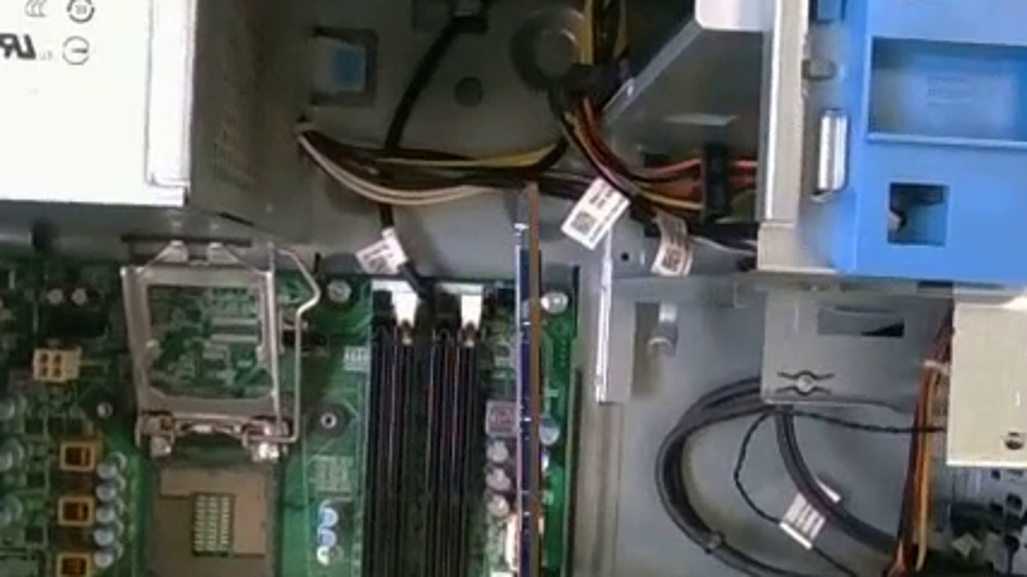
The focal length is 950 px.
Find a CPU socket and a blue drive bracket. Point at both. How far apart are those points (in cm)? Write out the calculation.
CPU socket: pixel (210, 522), depth ≈ 31.7 cm
Blue drive bracket: pixel (941, 44), depth ≈ 16.6 cm
Difference in the image plane ≈ 20.5 cm
Depth difference = 31.7 − 16.6 = 15.1 cm
Straight-line distance = √(difference in the image plane² + depth difference²) = √(20.5² + 15.1²) = 25.5 cm
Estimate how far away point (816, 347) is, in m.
0.278
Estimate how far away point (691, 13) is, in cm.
17.8
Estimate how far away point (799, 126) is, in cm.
17.1
